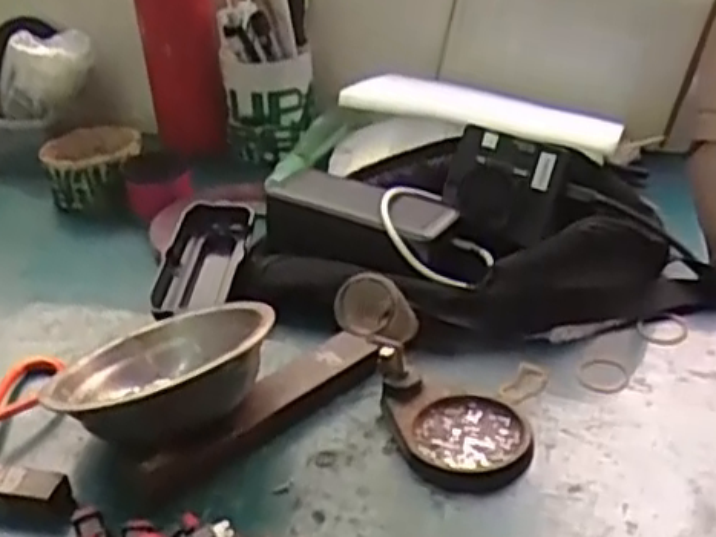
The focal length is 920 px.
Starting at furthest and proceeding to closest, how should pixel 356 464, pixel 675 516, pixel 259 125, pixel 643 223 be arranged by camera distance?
pixel 259 125 > pixel 643 223 > pixel 356 464 > pixel 675 516

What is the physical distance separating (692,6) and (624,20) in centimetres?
5.5

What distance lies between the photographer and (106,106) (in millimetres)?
903

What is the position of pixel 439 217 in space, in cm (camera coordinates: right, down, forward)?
(5.4, -3.4, 61.1)

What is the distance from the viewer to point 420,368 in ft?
1.775

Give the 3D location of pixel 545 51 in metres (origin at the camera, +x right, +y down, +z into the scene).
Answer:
(0.164, -0.191, 0.806)

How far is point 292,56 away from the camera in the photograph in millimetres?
772

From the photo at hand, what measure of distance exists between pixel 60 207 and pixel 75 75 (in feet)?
0.441

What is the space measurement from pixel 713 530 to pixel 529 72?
0.514 meters

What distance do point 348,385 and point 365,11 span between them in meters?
0.424

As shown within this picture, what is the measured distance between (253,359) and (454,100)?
0.275m

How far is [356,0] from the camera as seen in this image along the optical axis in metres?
0.825

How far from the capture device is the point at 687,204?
0.752 meters

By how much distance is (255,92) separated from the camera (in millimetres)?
778

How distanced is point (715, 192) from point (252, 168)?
15.69 inches

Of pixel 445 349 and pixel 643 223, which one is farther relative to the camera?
pixel 643 223

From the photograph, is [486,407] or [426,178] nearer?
[486,407]

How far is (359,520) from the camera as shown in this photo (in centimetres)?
45.2

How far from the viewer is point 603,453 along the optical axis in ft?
1.583

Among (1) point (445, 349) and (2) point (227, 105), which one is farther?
(2) point (227, 105)

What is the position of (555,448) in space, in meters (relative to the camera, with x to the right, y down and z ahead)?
(0.105, 0.096, 0.488)

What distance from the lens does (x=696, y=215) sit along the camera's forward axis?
760mm

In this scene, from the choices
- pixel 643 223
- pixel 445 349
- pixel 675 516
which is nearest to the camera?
pixel 675 516
